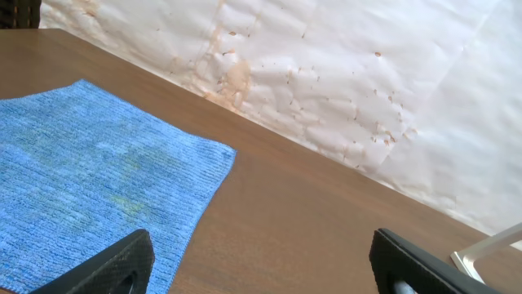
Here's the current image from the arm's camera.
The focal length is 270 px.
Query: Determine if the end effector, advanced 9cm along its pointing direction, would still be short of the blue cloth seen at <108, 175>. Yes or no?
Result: yes
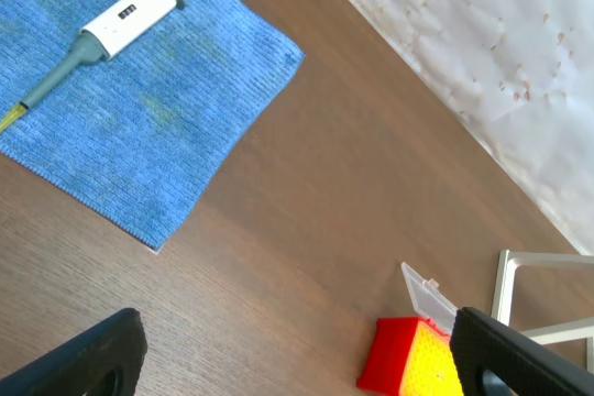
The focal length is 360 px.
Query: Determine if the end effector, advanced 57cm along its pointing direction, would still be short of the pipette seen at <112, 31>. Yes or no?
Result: no
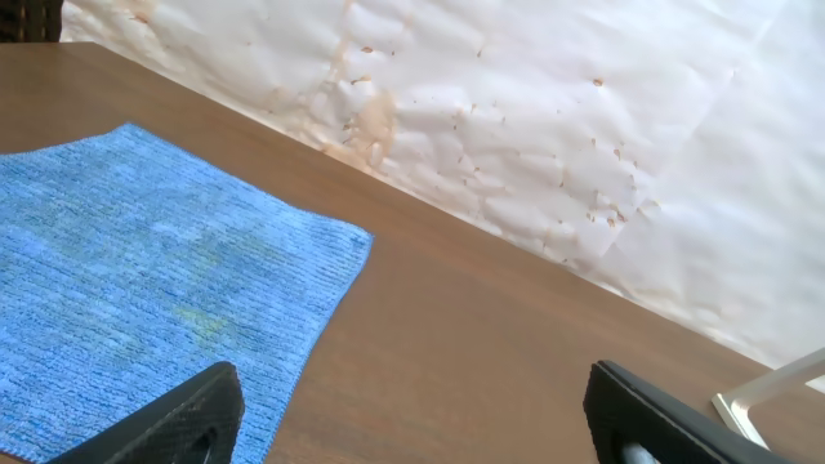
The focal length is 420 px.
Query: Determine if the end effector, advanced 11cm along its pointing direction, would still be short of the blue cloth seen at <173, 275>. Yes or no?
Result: yes
